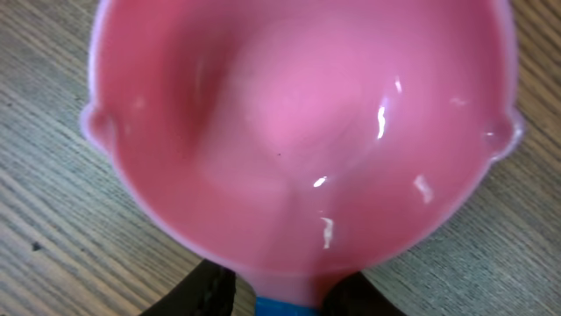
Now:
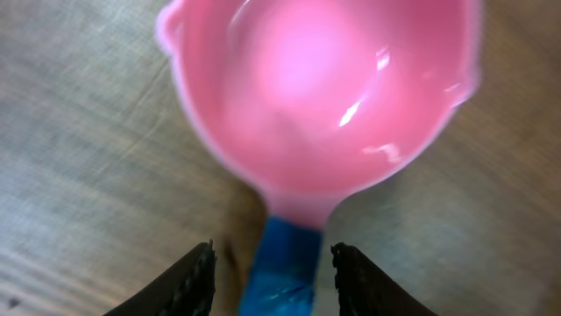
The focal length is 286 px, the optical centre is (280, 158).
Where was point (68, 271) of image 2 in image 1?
[81, 230]
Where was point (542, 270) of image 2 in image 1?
out of view
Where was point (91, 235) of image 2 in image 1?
[103, 200]
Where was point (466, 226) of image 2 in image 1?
[546, 289]
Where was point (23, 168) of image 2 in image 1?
[50, 124]
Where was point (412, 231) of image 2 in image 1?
[462, 275]
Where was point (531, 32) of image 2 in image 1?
out of view
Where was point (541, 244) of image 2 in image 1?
out of view
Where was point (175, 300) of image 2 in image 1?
on the gripper
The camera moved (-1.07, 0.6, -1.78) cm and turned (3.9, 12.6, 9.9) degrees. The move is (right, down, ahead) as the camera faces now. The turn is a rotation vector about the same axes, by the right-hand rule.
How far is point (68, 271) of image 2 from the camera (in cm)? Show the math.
Same point in image 1: (81, 230)
Lens distortion: small
Without the rotation = (81, 230) rotated by (-3.9, -12.6, -9.9) degrees = (-16, 316)
Shift in x = -16 − 68 = -84 px
Pixels from centre = -16 − 280 = -296 px
Depth = (focal length × move right − pixels from centre × move ahead) / shift = (286 × (-1.07) − (-296) × (-1.78)) / (-84) = (-306.02 − 526.88) / (-84) = -832.9 / (-84) = 9.9 cm
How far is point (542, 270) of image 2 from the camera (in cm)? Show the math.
Same point in image 1: out of view, so can't triangulate
Depth by eye ≈ 14.0 cm
